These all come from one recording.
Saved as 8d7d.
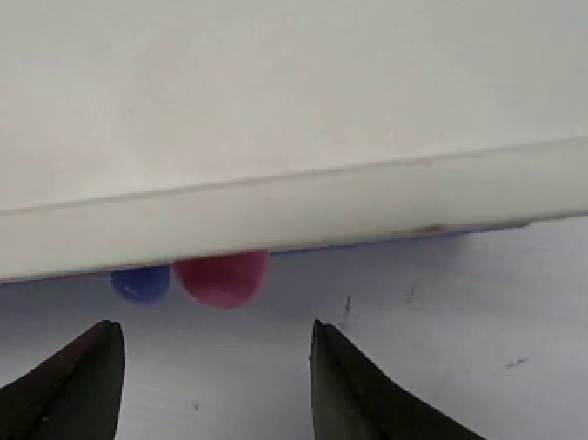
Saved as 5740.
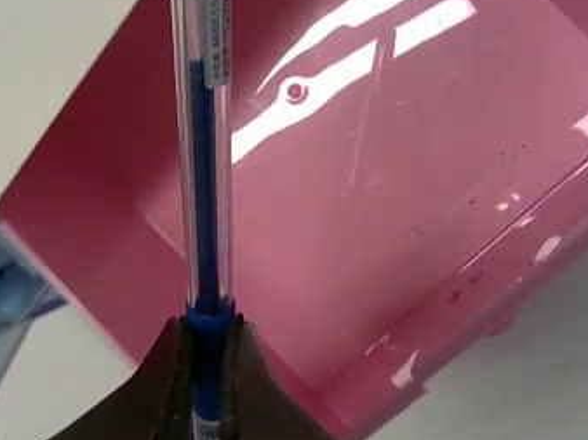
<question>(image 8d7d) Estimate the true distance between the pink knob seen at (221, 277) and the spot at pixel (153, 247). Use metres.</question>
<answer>0.064</answer>
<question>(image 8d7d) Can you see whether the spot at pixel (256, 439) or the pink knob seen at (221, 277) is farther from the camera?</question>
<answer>spot at pixel (256, 439)</answer>
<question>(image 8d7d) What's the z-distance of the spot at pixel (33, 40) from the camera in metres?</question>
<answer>0.100</answer>
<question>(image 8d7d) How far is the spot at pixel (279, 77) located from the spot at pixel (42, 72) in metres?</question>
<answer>0.035</answer>
